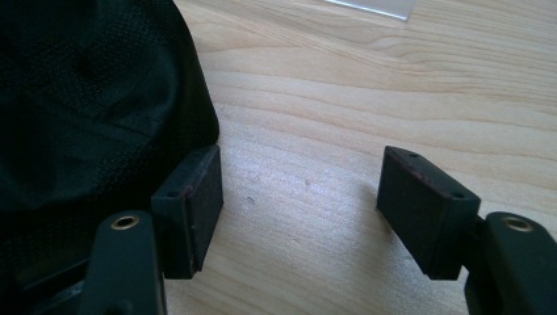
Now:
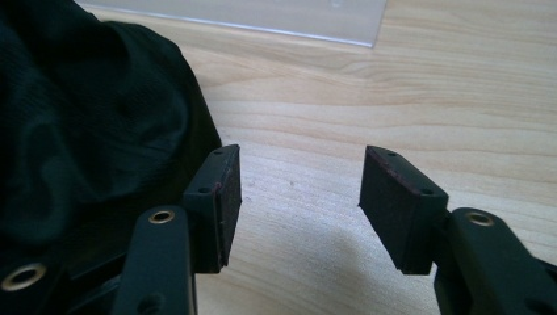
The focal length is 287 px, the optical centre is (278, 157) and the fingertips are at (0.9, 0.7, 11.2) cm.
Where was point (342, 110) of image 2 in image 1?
[370, 95]
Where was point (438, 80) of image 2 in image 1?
[484, 67]
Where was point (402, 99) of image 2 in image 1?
[443, 86]
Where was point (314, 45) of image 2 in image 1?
[336, 12]
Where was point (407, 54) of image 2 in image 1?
[448, 33]
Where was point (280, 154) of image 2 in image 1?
[293, 144]
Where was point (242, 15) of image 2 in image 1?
out of view
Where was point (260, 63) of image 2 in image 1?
[270, 28]
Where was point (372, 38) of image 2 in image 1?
[406, 10]
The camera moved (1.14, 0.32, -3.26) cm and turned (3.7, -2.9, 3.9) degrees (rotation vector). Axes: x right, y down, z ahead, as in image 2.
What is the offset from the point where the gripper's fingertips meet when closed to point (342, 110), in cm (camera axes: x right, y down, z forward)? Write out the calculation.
Same point in image 1: (370, 95)
Lens distortion: small
With the camera's turn undone = (370, 95) rotated by (-3.7, 2.9, -3.9) degrees = (381, 107)
Parallax in x = 381 - 342 = 39 px
Pixels from centre = 381 - 278 = 103 px
Depth = (focal length * move right - pixels from centre * move ahead) / parallax = (287 * 1.14 - 103 * (-3.26)) / 39 = (327.18 - (-335.78)) / 39 = 662.96 / 39 = 17.0 cm
Right of the camera = (x - centre x) * depth / focal length = (342 - 278) * 17.0 / 287 = 3.8 cm
Down from the camera = (y - centre y) * depth / focal length = (110 - 157) * 17.0 / 287 = -2.8 cm
Offset = (right, down, depth) - fingertips = (3.8, -2.8, 17.0) - (0.9, 0.7, 11.2) = (2.9, -3.5, 5.8) cm
Is that point where the fingertips would close? no
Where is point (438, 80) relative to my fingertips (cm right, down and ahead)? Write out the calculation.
Same point in image 1: (484, 67)
Lens distortion: small
With the camera's turn undone = (484, 67) rotated by (-3.7, 2.9, -3.9) degrees = (496, 70)
Parallax in x = 496 - 438 = 58 px
Pixels from centre = 496 - 278 = 218 px
Depth = (focal length * move right - pixels from centre * move ahead) / parallax = (287 * 1.14 - 218 * (-3.26)) / 58 = (327.18 - (-710.68)) / 58 = 1037.86 / 58 = 17.9 cm
Right of the camera = (x - centre x) * depth / focal length = (438 - 278) * 17.9 / 287 = 10.0 cm
Down from the camera = (y - centre y) * depth / focal length = (80 - 157) * 17.9 / 287 = -4.8 cm
Offset = (right, down, depth) - fingertips = (10.0, -4.8, 17.9) - (0.9, 0.7, 11.2) = (9.1, -5.5, 6.7) cm
Is that point where the fingertips would close? no
